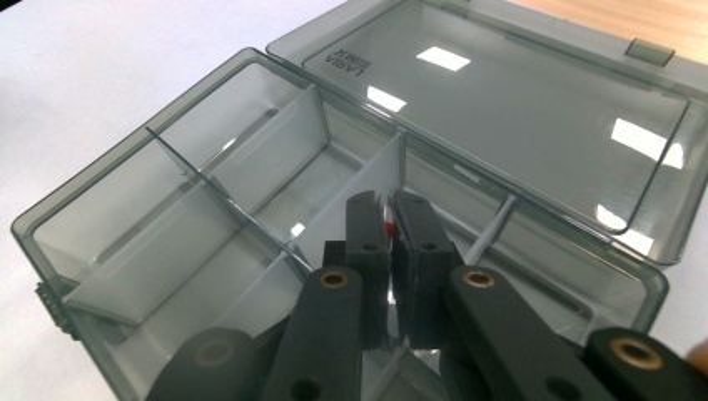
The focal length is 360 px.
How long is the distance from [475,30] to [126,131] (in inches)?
8.82

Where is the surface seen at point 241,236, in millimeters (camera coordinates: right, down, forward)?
(-54, 17, 174)

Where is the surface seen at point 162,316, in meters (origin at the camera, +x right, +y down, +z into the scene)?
(-0.084, 0.051, 0.159)

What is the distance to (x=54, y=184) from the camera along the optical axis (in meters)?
0.207

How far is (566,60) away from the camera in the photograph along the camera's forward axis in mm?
203

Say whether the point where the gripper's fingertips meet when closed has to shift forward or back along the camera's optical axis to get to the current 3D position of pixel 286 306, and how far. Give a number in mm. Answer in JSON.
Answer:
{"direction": "forward", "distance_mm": 24}

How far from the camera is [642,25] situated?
246 mm

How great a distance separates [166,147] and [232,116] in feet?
0.158

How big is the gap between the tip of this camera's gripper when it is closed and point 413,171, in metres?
0.075

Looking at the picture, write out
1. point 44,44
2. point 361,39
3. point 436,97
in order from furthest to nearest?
1. point 44,44
2. point 361,39
3. point 436,97

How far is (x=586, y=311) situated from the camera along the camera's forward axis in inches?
5.50

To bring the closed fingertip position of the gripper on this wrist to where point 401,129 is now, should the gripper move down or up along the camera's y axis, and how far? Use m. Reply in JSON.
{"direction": "up", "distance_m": 0.034}

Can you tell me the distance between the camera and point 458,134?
188 mm

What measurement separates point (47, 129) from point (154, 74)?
0.074 metres

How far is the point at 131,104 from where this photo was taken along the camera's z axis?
0.764 ft

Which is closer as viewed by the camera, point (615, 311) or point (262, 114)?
point (615, 311)

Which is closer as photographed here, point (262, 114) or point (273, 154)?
point (273, 154)

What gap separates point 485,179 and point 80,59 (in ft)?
0.978

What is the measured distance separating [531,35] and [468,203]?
12.2cm

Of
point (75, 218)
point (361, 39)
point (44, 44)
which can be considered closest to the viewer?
point (75, 218)

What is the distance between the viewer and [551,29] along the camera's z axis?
21.7cm

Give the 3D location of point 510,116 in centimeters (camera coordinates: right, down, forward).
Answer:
(8.2, -4.4, 19.0)

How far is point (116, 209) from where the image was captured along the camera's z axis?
17.1 centimetres

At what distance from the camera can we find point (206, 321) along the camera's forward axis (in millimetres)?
156

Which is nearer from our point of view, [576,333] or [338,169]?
[576,333]

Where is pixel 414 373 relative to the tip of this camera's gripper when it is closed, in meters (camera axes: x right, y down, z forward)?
(0.014, 0.058, 0.023)

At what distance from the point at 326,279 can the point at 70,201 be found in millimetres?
140
